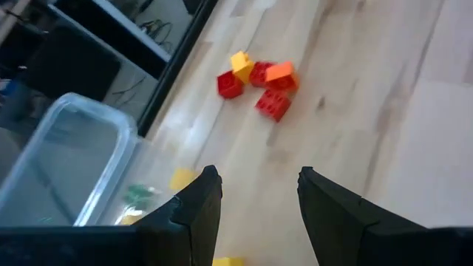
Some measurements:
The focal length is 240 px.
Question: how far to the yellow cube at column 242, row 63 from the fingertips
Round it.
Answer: Looks like 10 inches.

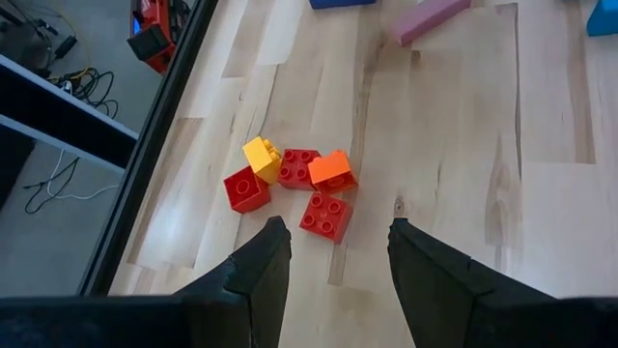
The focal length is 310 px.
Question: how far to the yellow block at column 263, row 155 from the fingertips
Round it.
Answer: Looks like 7 inches.

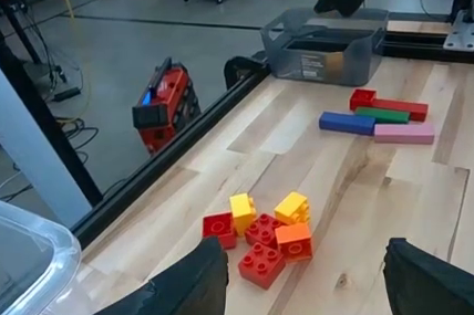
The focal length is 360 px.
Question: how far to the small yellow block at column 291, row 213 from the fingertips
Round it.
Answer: Looks like 10 inches.

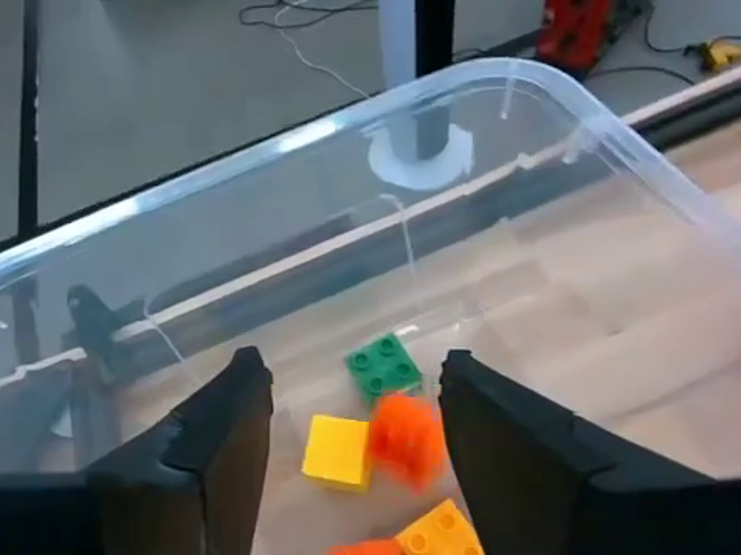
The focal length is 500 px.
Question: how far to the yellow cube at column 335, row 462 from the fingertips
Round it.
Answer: Looks like 6 inches.

